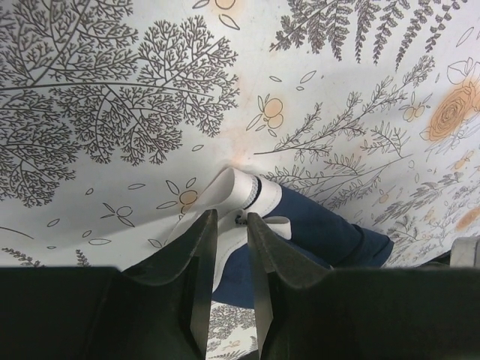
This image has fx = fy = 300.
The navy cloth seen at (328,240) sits 90 mm from the gripper's fingertips.
